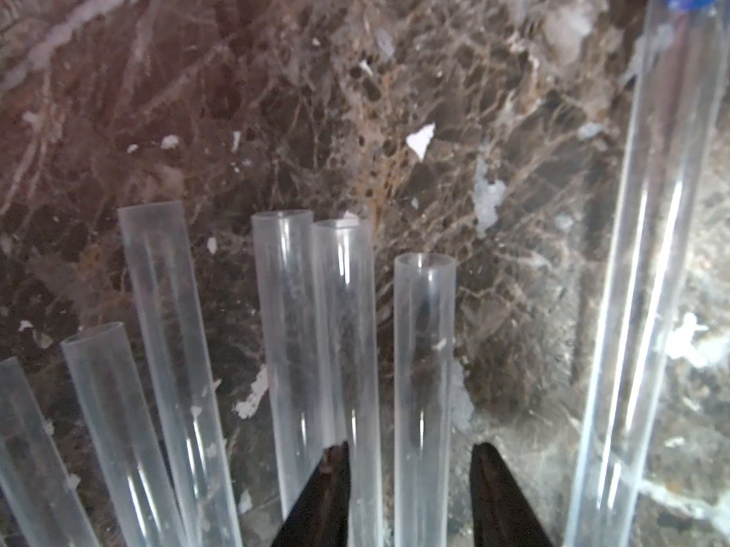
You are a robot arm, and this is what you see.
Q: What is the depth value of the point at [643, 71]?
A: approx. 8.1 centimetres
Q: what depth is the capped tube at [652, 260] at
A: approx. 9.0 centimetres
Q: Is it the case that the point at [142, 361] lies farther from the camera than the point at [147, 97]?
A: yes
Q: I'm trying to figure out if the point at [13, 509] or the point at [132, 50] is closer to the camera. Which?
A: the point at [132, 50]
